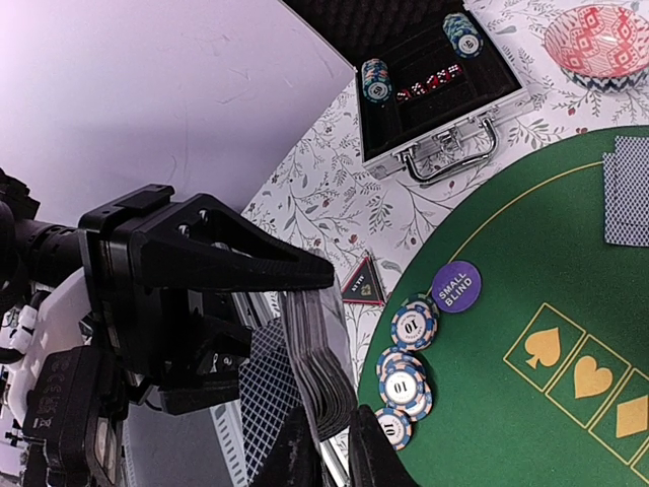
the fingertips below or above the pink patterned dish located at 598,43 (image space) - below
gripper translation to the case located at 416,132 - 3.8 inches right, 1.7 inches up, 11.8 inches forward
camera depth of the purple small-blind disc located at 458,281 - 11.1 inches
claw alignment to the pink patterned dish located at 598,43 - 11.3 inches right, 6.8 inches up
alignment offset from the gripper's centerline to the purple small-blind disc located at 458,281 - 4.5 inches right, 2.5 inches down
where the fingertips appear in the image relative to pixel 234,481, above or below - above
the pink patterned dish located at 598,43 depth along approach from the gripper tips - 9.6 inches
